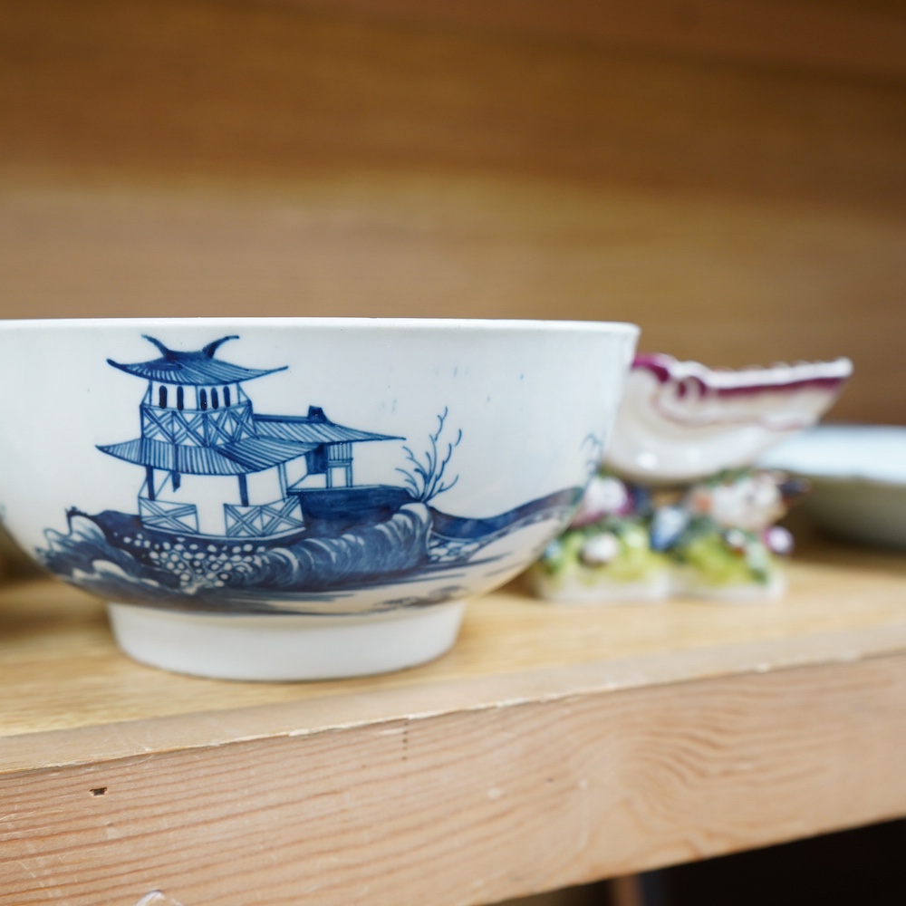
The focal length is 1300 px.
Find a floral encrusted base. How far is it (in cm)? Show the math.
Pixel: (671, 543)
Endpoints: (530, 570), (784, 529)
Size in pixels = √((784 − 530)² + (570 − 529)²) = 257 px
Real size ≈ 7.5 cm
Distance = focal length × real size ÷ size in pixels = 1300 × 7.5 ÷ 257 = 37.9 cm
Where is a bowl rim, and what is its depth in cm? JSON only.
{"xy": [289, 323], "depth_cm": 24.9}
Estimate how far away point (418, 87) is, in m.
0.53
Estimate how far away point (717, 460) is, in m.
0.38
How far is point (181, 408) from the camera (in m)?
0.26
